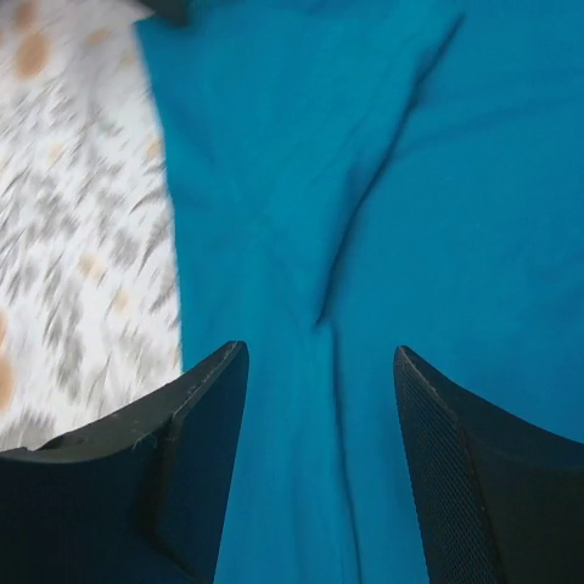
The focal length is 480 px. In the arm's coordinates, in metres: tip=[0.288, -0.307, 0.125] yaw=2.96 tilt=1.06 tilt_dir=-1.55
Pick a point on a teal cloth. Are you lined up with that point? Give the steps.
Teal cloth: at (505, 215)
Where the gripper would land if it went straight down: (390, 359)
Offset right in the image ≈ 0.060 m
Offset up in the image ≈ 0.071 m
Image right, in the arm's axes = (cos(yaw), sin(yaw)) = (cos(2.96), sin(2.96)) = (-0.984, 0.181)
Image up, in the arm's axes = (-sin(yaw), cos(yaw)) = (-0.181, -0.984)
Move = offset right * image right + offset up * image up = 0.060 * (-0.984, 0.181) + 0.071 * (-0.181, -0.984) = (-0.072, -0.059) m
Target = tip + move = (0.288, -0.307) + (-0.072, -0.059) = (0.216, -0.366) m
Length of the move = sqrt((-0.072)^2 + (-0.059)^2) = 0.093 m
Lined up (within 0.02 m)? 0.093 >= 0.02, so no
